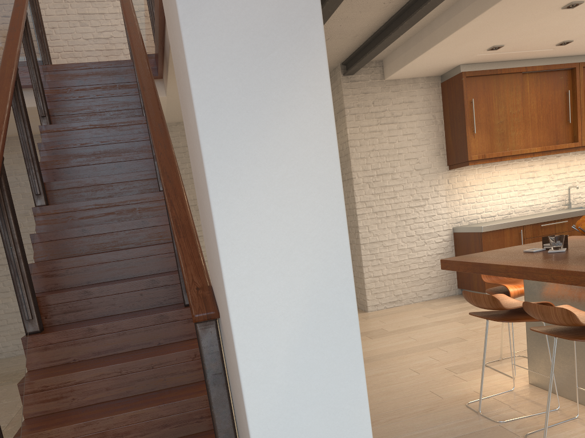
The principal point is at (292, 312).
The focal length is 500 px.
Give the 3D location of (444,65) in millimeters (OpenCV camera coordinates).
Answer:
(1763, -2862, 5790)

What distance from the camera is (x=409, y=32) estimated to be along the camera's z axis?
5150 millimetres

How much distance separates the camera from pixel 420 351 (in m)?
4.51

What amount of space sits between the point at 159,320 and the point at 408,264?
4321 millimetres

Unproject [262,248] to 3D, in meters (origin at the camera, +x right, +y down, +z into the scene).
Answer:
(-0.10, -0.21, 1.63)

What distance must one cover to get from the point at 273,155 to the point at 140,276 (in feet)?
6.50

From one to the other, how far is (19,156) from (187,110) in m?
2.12

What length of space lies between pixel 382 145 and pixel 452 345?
2896mm

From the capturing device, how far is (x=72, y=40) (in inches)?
256

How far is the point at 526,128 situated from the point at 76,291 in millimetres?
5757

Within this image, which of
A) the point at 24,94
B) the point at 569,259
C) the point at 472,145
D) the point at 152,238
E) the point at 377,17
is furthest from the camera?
the point at 472,145

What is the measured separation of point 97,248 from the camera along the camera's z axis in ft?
11.3

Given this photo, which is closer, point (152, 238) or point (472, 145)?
point (152, 238)

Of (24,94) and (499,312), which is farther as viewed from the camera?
(24,94)

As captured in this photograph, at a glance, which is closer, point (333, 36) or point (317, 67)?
point (317, 67)

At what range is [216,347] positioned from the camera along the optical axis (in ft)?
6.72

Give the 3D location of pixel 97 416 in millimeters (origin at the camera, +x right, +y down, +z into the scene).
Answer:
(-955, 513, 2444)

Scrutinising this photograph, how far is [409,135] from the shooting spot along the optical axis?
6250 millimetres

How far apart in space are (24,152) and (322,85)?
267 cm

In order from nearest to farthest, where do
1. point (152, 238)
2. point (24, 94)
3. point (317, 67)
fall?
point (317, 67)
point (152, 238)
point (24, 94)

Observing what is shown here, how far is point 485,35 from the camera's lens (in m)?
4.87

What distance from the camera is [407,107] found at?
6.19 metres

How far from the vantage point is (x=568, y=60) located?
6.20 meters
